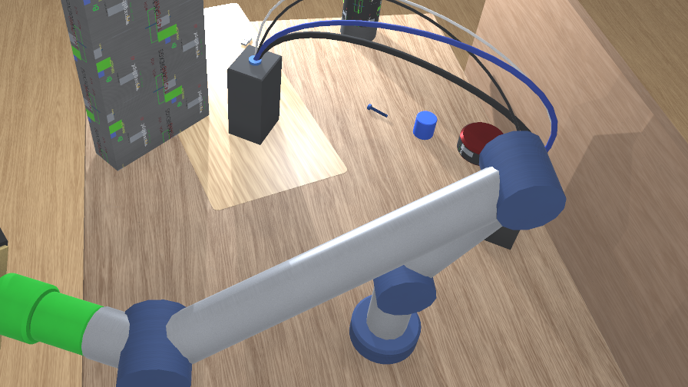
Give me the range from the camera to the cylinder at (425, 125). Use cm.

123

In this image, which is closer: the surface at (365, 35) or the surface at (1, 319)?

surface at (1, 319)

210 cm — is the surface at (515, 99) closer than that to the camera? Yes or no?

Yes.

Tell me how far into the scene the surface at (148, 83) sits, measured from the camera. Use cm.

107

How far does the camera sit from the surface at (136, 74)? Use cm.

104

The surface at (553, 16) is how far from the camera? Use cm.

129

